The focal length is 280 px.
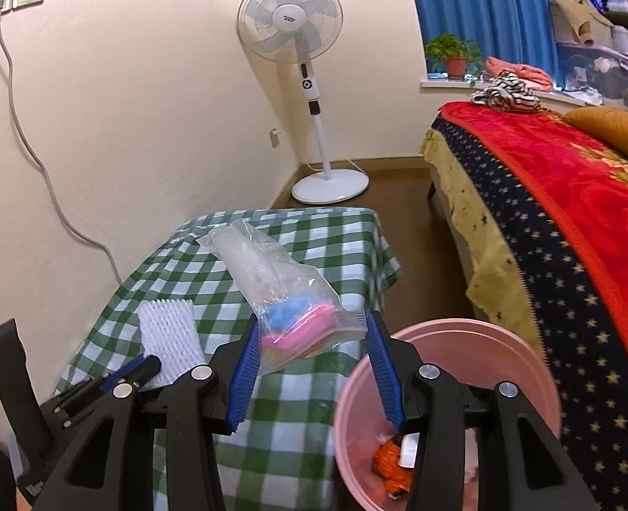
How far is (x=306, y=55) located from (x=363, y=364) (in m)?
1.225

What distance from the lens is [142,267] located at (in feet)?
1.718

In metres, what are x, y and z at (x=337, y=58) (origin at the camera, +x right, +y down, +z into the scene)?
(0.121, -0.993, 1.140)

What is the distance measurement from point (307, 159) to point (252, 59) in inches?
27.04

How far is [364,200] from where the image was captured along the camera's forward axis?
4.227ft

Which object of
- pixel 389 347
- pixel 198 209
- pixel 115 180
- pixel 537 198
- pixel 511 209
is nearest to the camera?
pixel 389 347

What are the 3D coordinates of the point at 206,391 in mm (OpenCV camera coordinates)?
(-31, 39, 68)

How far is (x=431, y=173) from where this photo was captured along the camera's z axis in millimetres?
1036

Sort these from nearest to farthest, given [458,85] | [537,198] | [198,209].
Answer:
[537,198] < [198,209] < [458,85]

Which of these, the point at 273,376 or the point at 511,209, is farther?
the point at 511,209

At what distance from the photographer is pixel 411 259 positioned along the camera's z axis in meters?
0.936

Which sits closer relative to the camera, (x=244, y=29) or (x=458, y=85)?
(x=244, y=29)

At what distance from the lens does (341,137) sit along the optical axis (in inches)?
56.06

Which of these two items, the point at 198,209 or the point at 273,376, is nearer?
the point at 273,376

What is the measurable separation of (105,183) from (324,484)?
0.610 metres

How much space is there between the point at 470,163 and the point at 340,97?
1.003 m

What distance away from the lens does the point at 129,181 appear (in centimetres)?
49.5

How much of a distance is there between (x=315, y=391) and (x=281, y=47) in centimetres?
124.4

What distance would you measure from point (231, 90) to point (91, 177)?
0.680 metres

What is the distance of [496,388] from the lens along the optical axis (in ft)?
0.200

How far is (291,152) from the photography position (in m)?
1.470

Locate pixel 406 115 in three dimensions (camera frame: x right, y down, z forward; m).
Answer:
(0.492, -0.745, 1.284)

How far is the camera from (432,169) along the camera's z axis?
1.005 meters
